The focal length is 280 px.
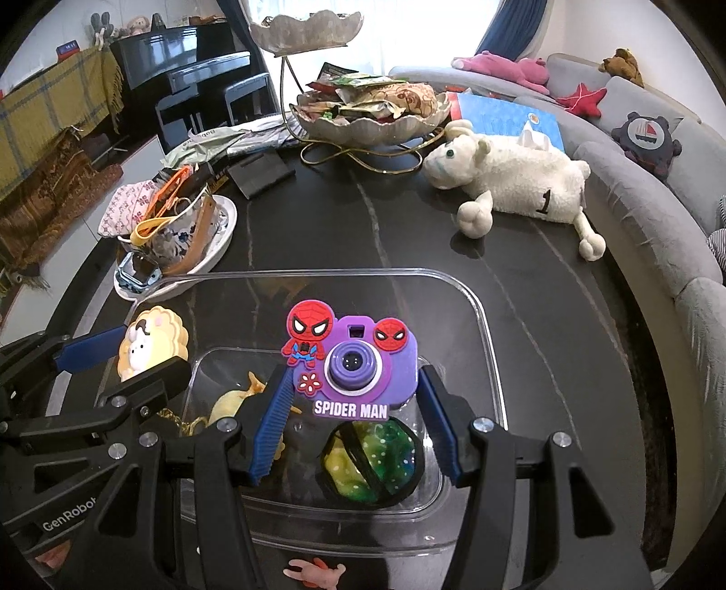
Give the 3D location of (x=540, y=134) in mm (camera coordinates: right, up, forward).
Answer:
(277, 242, 297)

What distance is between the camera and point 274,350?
24.2 centimetres

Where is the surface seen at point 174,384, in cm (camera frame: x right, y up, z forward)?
(-8.7, -4.3, 10.9)

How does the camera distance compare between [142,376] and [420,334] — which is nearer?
[142,376]

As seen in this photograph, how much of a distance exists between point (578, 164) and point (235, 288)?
534 mm

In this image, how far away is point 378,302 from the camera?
0.259 metres

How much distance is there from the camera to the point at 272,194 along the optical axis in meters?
0.410

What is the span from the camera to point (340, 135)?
0.364 meters

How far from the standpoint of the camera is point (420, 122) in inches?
13.74

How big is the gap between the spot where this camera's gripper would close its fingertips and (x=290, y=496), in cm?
12.6

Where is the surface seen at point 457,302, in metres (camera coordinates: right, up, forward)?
(0.061, -0.004, 0.159)

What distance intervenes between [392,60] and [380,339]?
2.569 meters

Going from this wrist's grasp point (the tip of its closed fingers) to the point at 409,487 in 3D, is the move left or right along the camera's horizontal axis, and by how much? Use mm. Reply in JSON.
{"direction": "right", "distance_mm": 29}

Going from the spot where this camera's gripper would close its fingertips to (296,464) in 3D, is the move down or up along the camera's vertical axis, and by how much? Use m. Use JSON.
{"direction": "down", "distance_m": 0.090}

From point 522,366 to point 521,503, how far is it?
0.124 meters

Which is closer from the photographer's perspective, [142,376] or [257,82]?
[142,376]

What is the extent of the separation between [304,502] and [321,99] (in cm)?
56.0

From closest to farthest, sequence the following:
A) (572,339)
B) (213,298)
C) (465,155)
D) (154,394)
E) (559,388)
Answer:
1. (154,394)
2. (559,388)
3. (572,339)
4. (213,298)
5. (465,155)

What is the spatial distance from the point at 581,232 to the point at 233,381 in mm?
482

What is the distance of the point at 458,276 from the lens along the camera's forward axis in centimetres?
28.4

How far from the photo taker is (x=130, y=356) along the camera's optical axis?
11.7cm

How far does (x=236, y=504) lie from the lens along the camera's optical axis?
0.154ft

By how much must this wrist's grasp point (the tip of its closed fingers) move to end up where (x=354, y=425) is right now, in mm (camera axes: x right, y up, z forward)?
(-2, -38, 20)

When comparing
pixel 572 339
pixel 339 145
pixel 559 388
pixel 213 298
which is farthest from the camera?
pixel 339 145

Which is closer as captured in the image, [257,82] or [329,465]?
[329,465]

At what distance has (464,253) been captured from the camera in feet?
1.002

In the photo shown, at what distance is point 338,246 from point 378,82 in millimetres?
303
